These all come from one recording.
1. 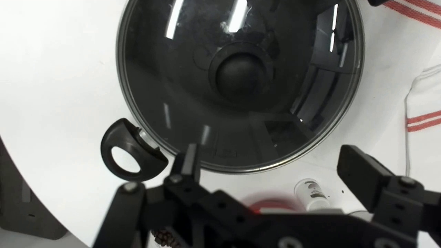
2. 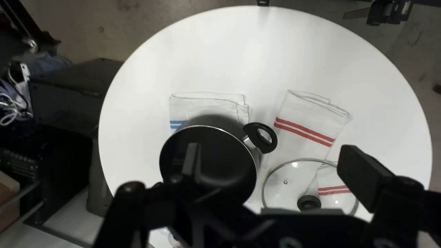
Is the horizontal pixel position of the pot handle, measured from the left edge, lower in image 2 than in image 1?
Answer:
no
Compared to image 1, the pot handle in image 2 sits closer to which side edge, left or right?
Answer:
right
